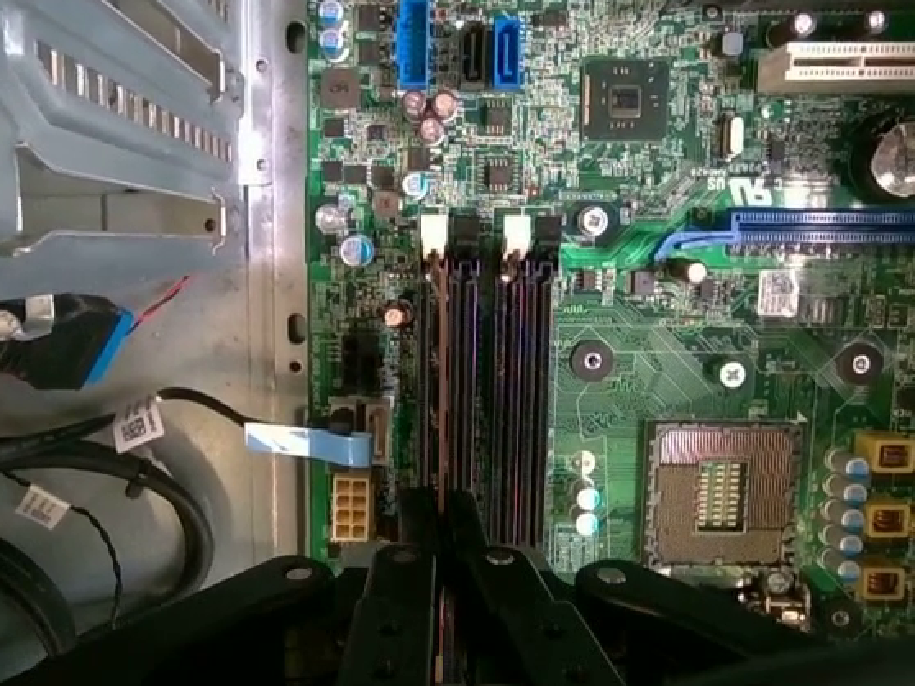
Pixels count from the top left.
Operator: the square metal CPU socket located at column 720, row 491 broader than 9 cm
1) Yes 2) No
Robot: 2
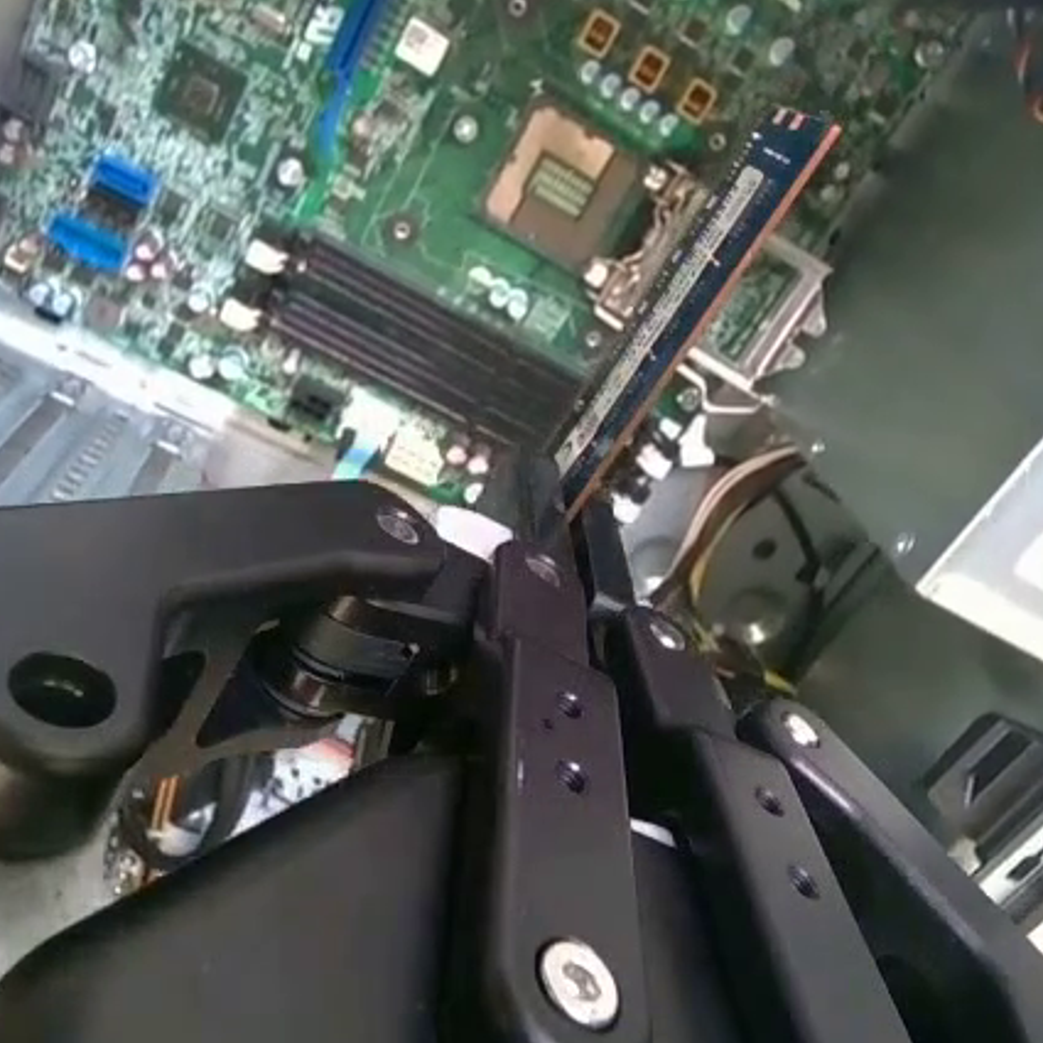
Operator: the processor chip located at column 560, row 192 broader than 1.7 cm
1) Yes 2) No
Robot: 1
